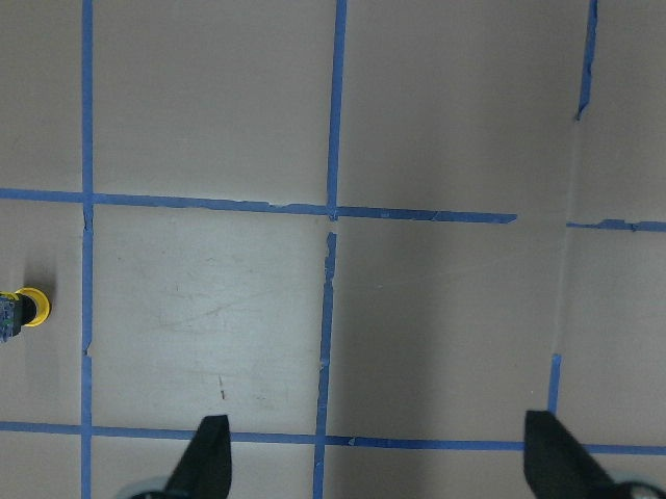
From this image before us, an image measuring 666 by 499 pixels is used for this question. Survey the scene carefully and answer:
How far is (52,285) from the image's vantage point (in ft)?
1.584

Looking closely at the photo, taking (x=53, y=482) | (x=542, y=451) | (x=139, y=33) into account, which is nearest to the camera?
(x=542, y=451)

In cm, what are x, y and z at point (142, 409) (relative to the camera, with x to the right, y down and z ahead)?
(-20.0, 16.3, 49.8)

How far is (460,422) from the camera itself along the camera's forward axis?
19.96 inches

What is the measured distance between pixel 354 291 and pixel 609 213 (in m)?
0.270

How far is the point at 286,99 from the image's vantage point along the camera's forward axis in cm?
46.9

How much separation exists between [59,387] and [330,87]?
0.408 meters

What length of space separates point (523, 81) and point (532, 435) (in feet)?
1.379

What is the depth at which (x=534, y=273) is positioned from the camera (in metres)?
0.493

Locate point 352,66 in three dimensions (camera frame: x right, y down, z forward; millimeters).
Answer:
(16, -180, 467)

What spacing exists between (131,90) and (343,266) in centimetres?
26.7

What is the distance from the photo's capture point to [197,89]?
0.466 meters

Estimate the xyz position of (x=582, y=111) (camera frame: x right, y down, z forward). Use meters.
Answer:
(0.244, -0.139, 0.477)

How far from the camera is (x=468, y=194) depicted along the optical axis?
0.483 meters

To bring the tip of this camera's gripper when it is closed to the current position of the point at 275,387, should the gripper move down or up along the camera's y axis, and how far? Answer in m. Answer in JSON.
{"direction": "down", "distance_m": 0.083}

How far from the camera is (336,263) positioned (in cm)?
48.7

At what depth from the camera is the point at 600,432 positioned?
20.18 inches

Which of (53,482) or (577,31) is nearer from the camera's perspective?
(577,31)

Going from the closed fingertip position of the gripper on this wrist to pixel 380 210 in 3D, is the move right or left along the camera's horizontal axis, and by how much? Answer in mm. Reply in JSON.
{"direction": "right", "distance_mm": 32}

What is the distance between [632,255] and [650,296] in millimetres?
49

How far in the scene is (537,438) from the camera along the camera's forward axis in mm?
135

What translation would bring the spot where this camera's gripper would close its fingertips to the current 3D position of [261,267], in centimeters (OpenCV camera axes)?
(-8.7, -4.1, 32.5)

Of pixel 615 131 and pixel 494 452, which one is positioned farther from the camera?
pixel 494 452

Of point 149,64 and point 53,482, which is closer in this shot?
point 149,64

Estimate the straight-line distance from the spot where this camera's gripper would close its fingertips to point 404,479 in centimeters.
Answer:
40.2

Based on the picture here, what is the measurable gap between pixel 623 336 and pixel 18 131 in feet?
2.109

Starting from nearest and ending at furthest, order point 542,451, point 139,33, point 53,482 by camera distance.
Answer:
point 542,451
point 139,33
point 53,482
